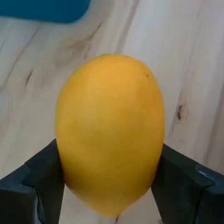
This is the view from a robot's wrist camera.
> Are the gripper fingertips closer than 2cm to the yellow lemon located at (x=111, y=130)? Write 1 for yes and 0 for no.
0
